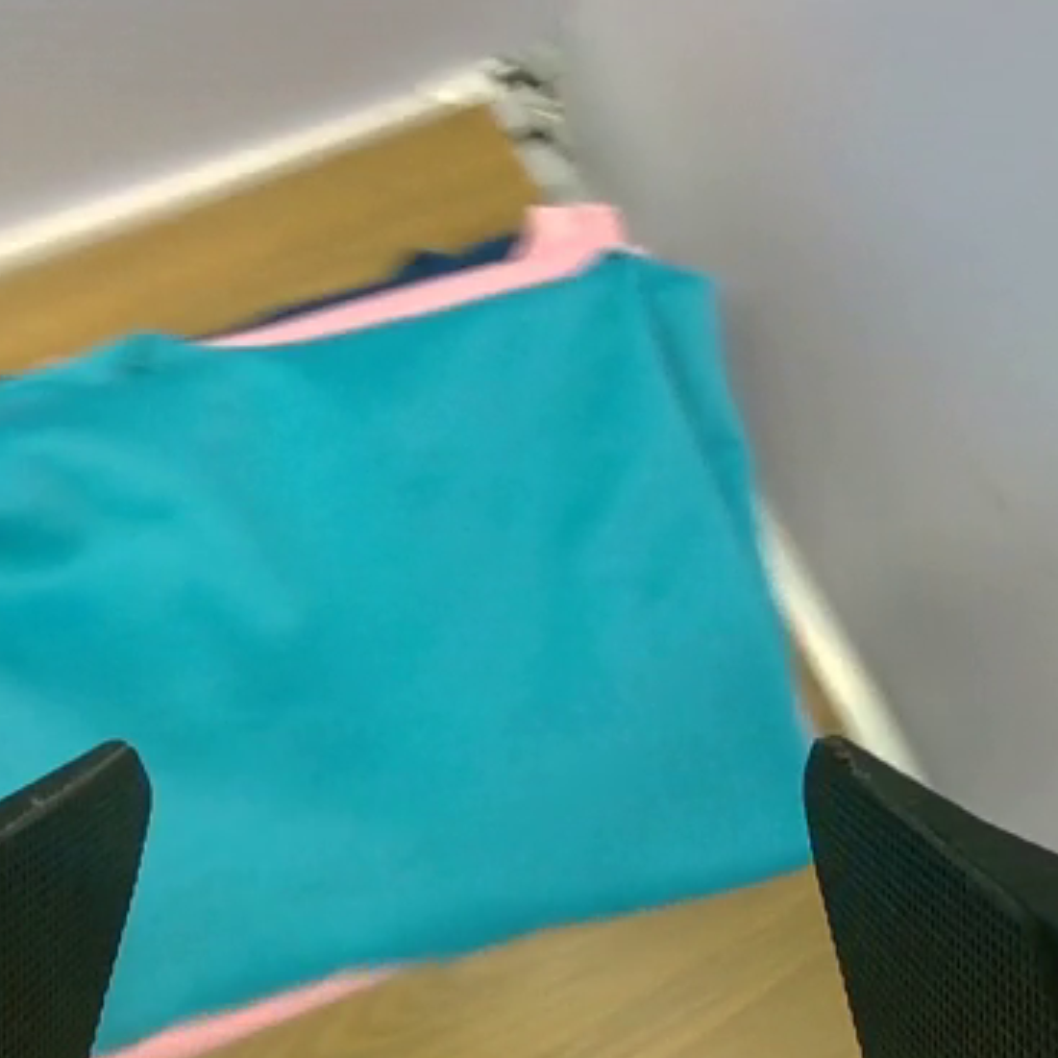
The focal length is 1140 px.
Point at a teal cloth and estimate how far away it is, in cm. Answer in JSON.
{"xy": [407, 595], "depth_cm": 32.9}
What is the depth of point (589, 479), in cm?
34.7
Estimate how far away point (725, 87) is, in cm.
38.0
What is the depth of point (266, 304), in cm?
41.7
